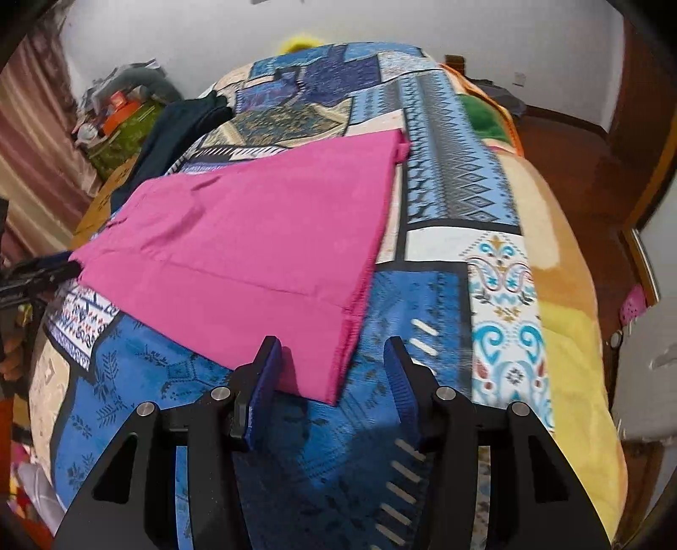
When the spot at pixel (x=333, y=356) and the spot at pixel (x=433, y=110) are compared by camera distance, the farther is the spot at pixel (x=433, y=110).
The range offset of the spot at pixel (x=381, y=68) beyond the spot at pixel (x=433, y=356) is 11 in.
In this image, the spot at pixel (x=191, y=143) is behind the spot at pixel (x=390, y=466) by roughly 12 in.
Along the camera's viewing axis, the spot at pixel (x=452, y=147) is 8 in out.
The straight-line distance between the spot at pixel (x=433, y=110) and the spot at pixel (x=390, y=466) is 15 in.
The 3D distance between the spot at pixel (x=433, y=356) and the spot at pixel (x=452, y=147) comes to 8 in.
Straight-line distance, the spot at pixel (x=191, y=143) to the spot at pixel (x=381, y=68): 16 in.
